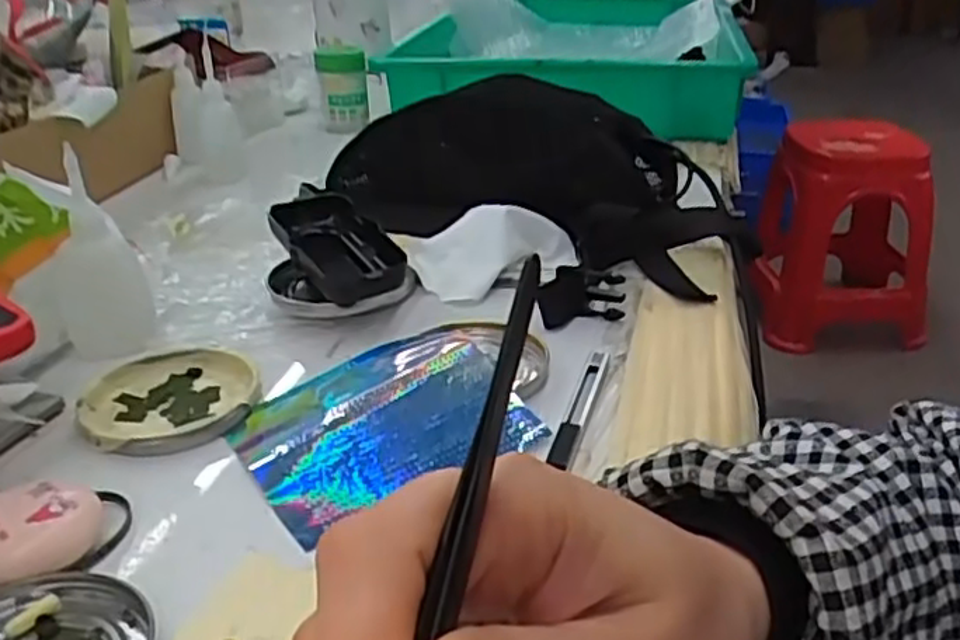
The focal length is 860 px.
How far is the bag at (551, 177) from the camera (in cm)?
62.1
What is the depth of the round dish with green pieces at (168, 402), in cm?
42.1
